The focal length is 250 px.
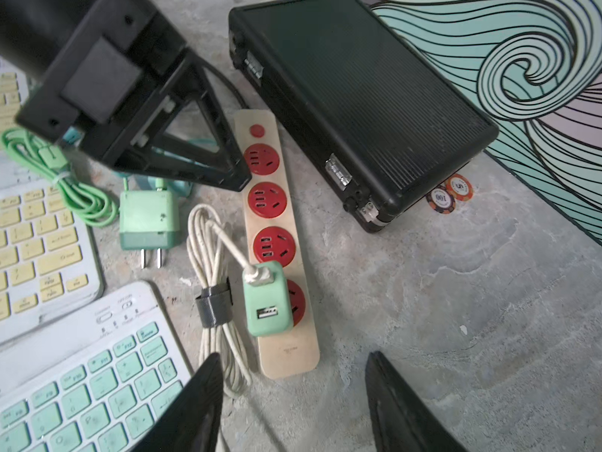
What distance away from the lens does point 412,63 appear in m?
0.34

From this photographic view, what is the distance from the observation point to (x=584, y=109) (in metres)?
0.34

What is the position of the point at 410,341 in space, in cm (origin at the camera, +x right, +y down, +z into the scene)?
(10.5, 10.4, 25.1)

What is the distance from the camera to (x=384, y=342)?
244 mm

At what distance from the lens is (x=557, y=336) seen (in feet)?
0.97

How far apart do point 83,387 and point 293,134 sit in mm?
284

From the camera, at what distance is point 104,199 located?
22.0 cm

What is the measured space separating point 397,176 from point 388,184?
0.02m

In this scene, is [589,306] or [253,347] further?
[589,306]

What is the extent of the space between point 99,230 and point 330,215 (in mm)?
225

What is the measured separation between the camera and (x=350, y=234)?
0.28 metres

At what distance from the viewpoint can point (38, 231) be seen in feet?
0.66

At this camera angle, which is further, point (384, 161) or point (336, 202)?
point (336, 202)

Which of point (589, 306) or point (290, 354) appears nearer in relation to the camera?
point (290, 354)

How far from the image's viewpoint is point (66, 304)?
186 mm

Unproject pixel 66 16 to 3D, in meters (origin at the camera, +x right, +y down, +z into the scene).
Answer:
(-0.090, -0.075, 0.092)

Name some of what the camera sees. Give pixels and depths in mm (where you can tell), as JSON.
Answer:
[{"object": "bundled cream cable", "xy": [201, 258]}, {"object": "grey stone-look table", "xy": [468, 313], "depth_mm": 281}, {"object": "mint green plastic charger block", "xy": [267, 301], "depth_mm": 153}, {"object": "long beige power strip", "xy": [288, 352], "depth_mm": 191}]

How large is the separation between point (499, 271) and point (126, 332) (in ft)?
1.29
